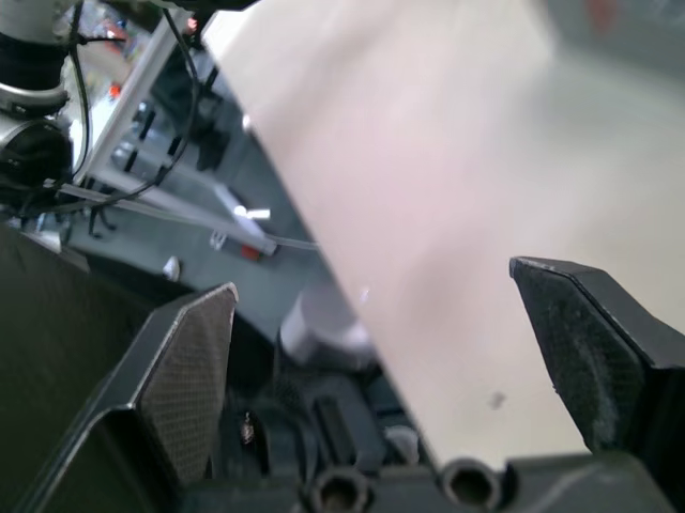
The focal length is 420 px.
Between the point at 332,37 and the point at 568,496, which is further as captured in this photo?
the point at 332,37

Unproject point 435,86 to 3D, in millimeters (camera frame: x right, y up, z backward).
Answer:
(55, 100, -246)

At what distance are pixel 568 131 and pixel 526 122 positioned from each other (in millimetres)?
22

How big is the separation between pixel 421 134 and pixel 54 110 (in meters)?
0.294

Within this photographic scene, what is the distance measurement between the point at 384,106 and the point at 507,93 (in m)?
0.082

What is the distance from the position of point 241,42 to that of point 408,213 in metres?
0.364

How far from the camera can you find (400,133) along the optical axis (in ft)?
0.813

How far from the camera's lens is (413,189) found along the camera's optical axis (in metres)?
0.224

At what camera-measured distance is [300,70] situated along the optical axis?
0.360 metres

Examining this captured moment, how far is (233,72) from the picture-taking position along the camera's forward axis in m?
0.445

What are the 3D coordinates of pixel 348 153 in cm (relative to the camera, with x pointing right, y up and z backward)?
(0.4, 6.6, -27.2)

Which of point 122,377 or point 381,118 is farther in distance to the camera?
point 381,118

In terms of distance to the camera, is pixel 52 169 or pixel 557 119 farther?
pixel 52 169

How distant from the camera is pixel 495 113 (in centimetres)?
21.0

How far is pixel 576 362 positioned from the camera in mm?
77

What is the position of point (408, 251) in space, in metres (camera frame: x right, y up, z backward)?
(0.033, 0.002, -0.210)

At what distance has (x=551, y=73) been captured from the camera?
19.8cm

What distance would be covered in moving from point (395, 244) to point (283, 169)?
13.3 cm

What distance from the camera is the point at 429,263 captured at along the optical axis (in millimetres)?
199

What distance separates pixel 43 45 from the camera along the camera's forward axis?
30.1 cm

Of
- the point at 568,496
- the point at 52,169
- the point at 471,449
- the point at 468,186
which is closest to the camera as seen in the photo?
the point at 568,496

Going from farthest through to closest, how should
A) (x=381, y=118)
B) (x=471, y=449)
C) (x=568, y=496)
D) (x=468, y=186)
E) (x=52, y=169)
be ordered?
(x=52, y=169) → (x=381, y=118) → (x=468, y=186) → (x=471, y=449) → (x=568, y=496)

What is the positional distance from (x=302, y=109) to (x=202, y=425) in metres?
0.291
